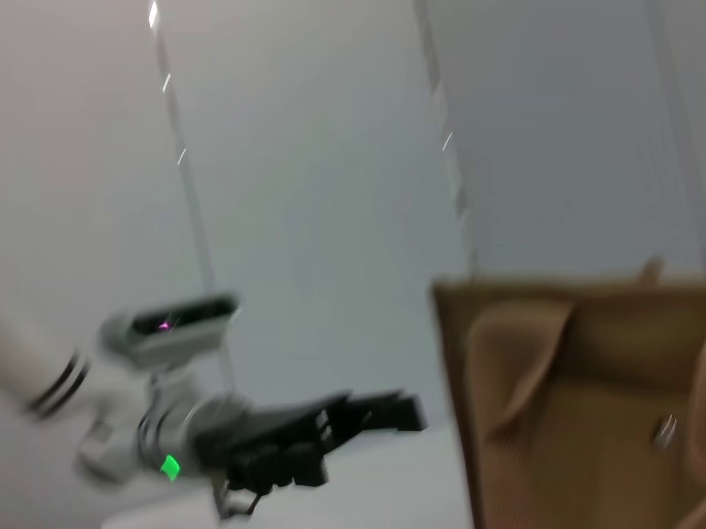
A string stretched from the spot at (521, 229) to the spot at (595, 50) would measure 10.2 in.
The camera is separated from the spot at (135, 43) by 34.9 in.
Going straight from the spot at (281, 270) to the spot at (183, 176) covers 7.2 in.
